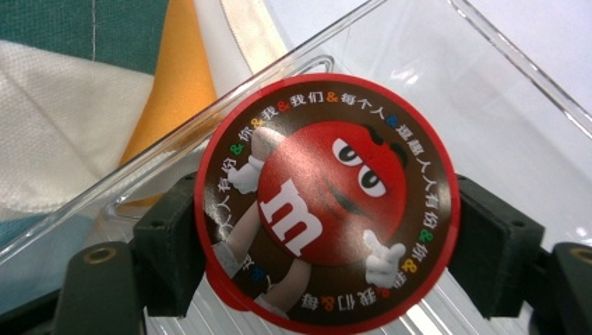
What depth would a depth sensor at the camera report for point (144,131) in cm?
12 cm
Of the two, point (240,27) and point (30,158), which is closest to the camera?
point (30,158)
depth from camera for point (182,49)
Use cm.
14 cm
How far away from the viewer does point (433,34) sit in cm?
17 cm
